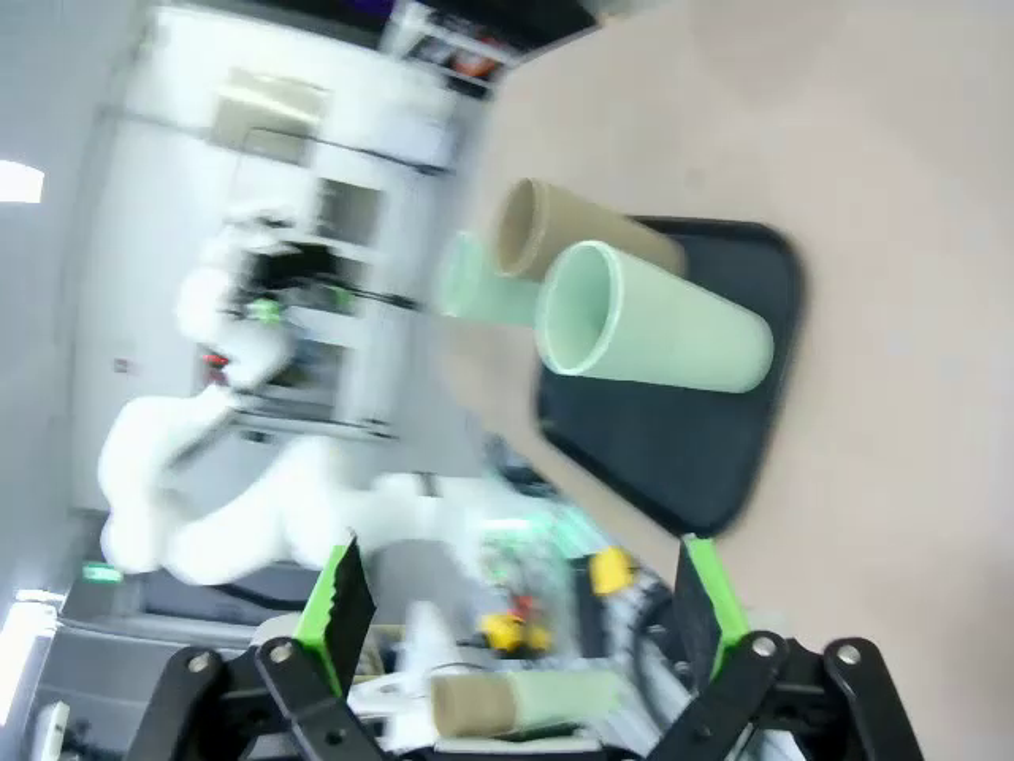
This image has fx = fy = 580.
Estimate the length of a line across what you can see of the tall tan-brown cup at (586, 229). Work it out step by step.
True size ≈ 13.5 cm
Edges: (498, 229), (650, 229)
Size in the image = 650 − 498 = 152 px
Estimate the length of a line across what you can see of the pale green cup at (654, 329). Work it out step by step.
True size ≈ 7.4 cm
Edges: (649, 382), (661, 270)
Size in the image = √((661 − 649)² + (382 − 270)²) = 113 px
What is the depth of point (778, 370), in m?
0.391
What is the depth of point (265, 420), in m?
3.928
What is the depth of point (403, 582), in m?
3.695
